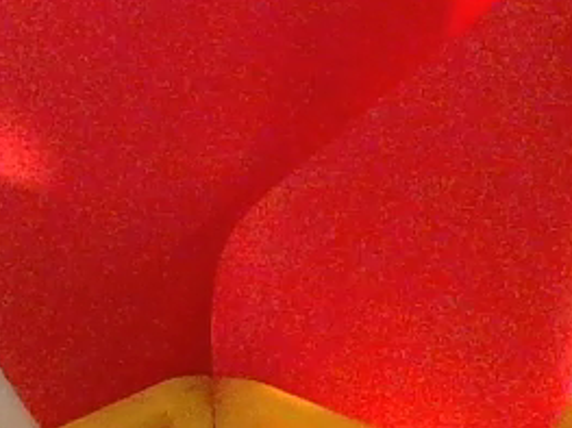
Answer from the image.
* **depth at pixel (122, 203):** 9.3 centimetres.
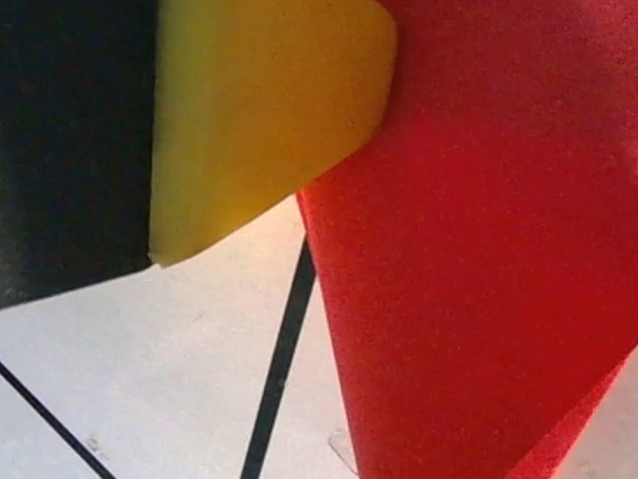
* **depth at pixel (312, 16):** 7.3 centimetres.
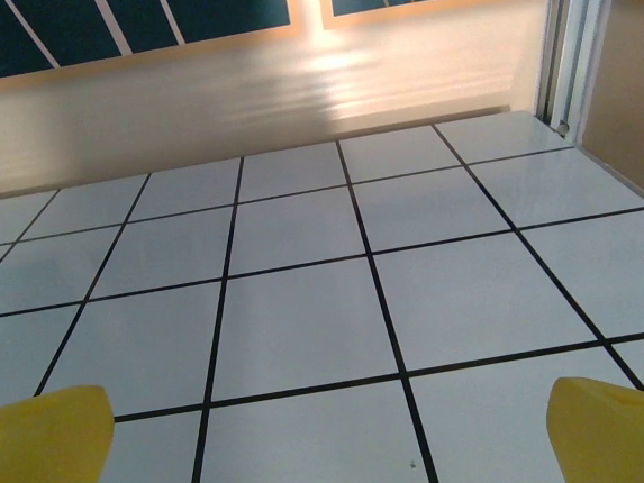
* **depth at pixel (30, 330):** 28.7 centimetres.
